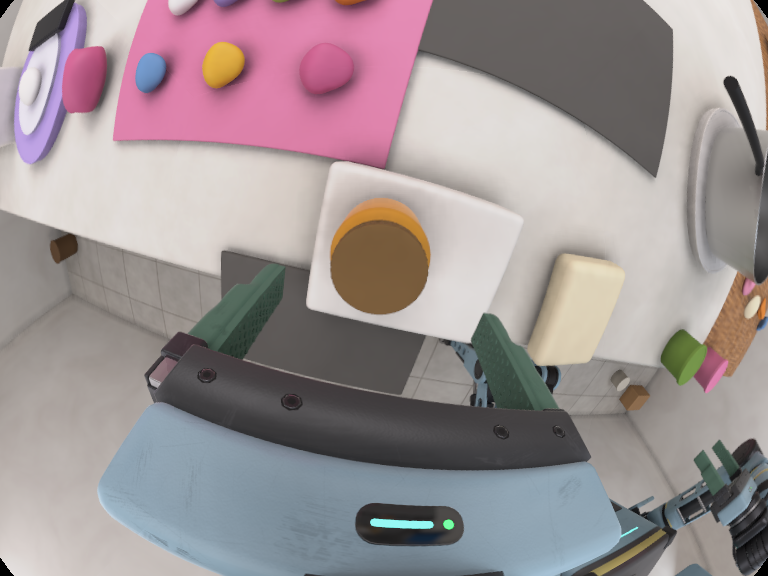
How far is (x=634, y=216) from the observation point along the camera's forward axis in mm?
308

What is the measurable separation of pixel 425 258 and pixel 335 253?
5.8 centimetres

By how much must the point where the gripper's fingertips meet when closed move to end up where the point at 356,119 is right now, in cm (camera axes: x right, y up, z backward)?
(-3.0, 19.2, -11.6)

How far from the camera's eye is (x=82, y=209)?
0.987 feet

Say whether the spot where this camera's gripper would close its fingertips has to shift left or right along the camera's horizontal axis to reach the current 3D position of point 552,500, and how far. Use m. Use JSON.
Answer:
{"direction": "right", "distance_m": 0.036}

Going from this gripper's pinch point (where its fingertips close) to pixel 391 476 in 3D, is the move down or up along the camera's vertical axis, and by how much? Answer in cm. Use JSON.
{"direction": "down", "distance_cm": 2.5}

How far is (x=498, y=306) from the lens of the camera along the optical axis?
0.376 m

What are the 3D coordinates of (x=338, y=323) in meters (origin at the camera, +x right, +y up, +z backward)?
(-0.061, -0.048, -0.375)

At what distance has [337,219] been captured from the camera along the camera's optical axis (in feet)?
0.845

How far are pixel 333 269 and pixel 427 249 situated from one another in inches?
2.72

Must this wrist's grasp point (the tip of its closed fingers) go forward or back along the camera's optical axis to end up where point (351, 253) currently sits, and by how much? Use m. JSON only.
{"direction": "forward", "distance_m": 0.025}

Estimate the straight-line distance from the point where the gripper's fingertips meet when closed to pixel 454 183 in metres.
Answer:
0.218

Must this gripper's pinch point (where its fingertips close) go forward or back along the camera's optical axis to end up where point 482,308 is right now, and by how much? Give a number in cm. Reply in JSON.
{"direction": "forward", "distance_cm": 14.5}

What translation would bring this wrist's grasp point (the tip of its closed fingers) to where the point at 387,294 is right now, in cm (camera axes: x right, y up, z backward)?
(0.2, 0.5, -3.8)

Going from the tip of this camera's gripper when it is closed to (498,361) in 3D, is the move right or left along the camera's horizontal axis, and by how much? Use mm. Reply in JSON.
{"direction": "right", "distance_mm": 54}

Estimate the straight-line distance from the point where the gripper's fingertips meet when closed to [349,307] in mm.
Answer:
150

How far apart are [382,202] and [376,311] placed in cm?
8.6

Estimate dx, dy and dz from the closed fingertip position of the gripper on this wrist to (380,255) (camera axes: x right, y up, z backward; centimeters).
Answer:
(-0.2, 3.0, -2.6)

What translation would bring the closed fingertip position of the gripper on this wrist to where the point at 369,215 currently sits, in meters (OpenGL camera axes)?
(-0.010, 0.059, -0.037)

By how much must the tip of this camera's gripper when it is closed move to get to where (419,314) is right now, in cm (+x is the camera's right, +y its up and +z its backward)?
(3.8, -1.9, -14.8)
